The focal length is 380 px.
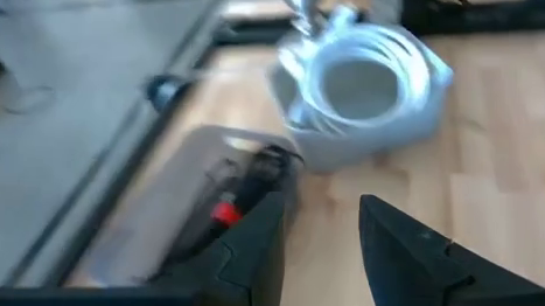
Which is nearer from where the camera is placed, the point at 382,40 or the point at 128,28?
the point at 382,40

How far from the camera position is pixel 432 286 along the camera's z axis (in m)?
0.062

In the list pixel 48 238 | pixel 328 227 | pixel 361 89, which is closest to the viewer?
pixel 328 227

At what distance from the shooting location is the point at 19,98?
278.1 cm

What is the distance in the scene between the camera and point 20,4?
3.922 metres

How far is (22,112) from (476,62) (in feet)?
9.505

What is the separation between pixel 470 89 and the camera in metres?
0.494

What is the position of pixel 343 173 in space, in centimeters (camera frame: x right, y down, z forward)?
(8.6, 2.4, 45.0)

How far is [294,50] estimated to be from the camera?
49.3cm

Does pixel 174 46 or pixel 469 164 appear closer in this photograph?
pixel 469 164

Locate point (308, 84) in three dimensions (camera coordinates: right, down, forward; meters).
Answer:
(0.045, -0.083, 0.458)

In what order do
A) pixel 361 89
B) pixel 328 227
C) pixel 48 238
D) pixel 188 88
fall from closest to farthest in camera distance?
pixel 328 227
pixel 361 89
pixel 188 88
pixel 48 238

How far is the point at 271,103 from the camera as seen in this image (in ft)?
1.896

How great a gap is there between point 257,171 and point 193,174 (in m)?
0.098

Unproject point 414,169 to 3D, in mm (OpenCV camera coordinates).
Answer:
(164, 19, 428)

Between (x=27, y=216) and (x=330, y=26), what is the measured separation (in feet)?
6.482

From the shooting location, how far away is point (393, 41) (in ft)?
1.557

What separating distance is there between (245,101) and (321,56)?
167 mm

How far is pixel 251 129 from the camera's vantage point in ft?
1.798

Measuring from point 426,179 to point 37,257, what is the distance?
181.5 centimetres

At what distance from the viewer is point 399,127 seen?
426 millimetres

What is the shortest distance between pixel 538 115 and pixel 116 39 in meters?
3.179

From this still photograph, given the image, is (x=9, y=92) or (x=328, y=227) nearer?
(x=328, y=227)
